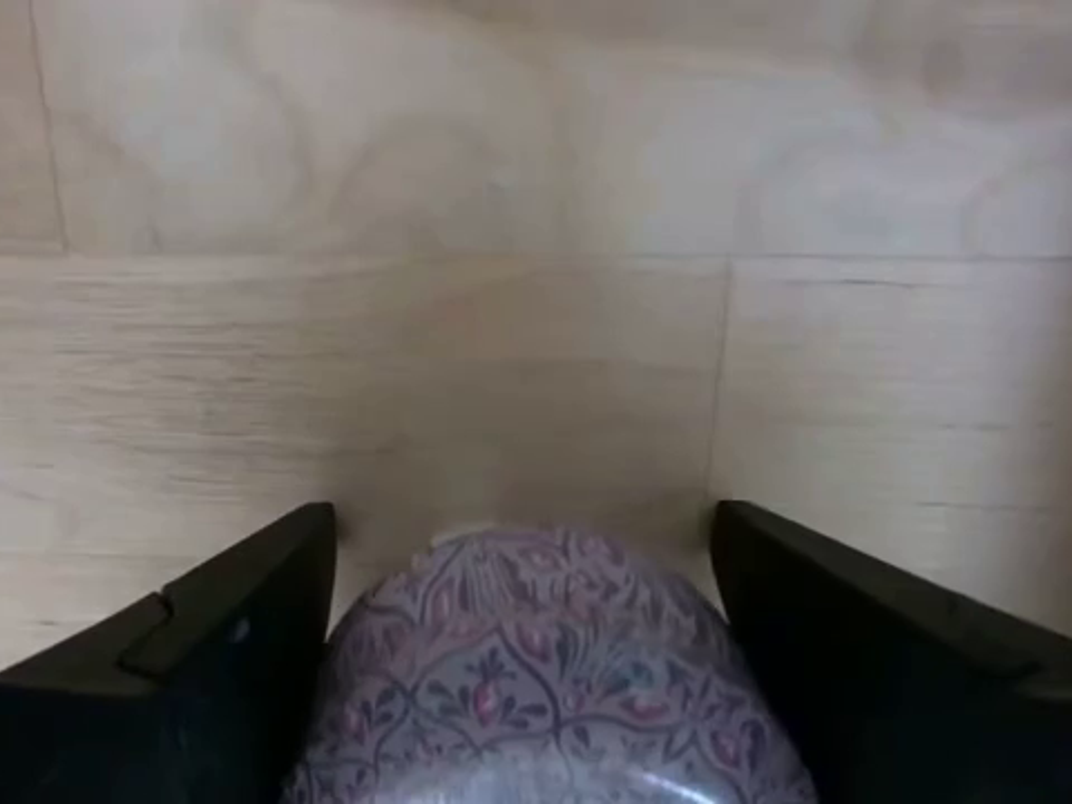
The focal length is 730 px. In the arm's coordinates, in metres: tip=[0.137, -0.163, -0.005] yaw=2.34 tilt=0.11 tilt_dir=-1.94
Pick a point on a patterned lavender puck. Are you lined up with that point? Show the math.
Patterned lavender puck: pixel (548, 657)
Spot straight below the gripper: (521, 531)
Gap right in the picture ≈ 0.001 m
Gap up in the picture ≈ 0.001 m
Picture right, in the arm's axes = (cos(yaw), sin(yaw)) = (cos(2.34), sin(2.34)) = (-0.696, 0.718)
Picture up, in the arm's axes = (-sin(yaw), cos(yaw)) = (-0.718, -0.696)
Move = gap right · picture right + gap up · picture up = 0.001 · (-0.696, 0.718) + 0.001 · (-0.718, -0.696) = (-0.001, 0.000) m
New position = tip + move = (0.137, -0.163) + (-0.001, 0.000) = (0.136, -0.163) m
Length of the move = √((-0.001)² + 0.000²) = 0.001 m
Lined up (within 0.02 m)? 0.001 < 0.02, so yes
